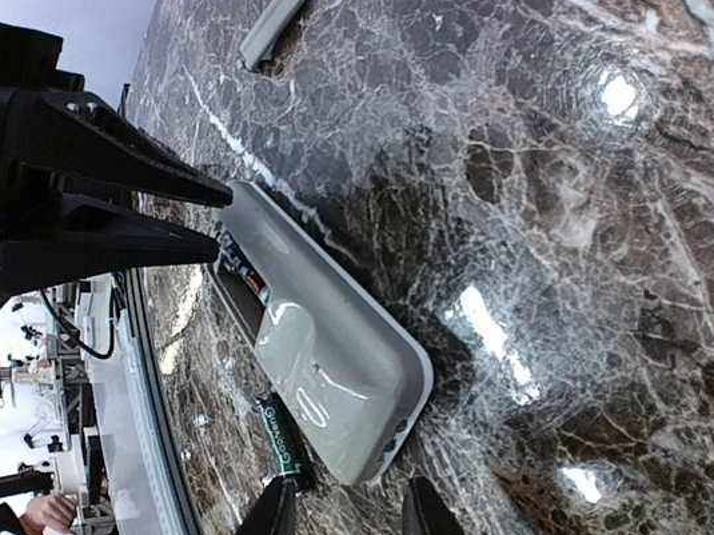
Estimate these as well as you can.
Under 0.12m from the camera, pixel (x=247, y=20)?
no
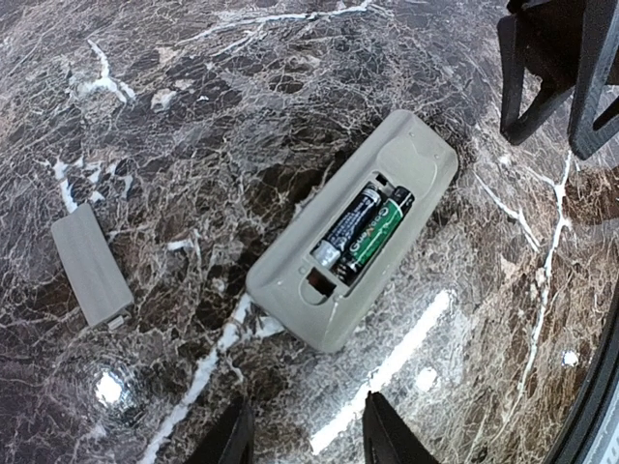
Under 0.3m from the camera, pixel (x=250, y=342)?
yes
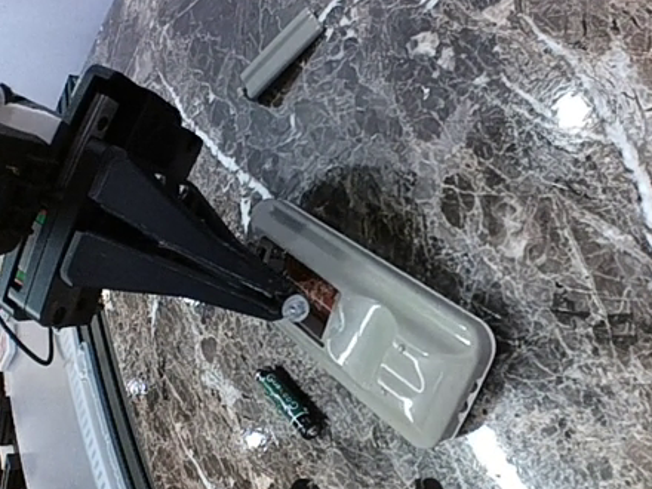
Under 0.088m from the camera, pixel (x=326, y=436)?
no
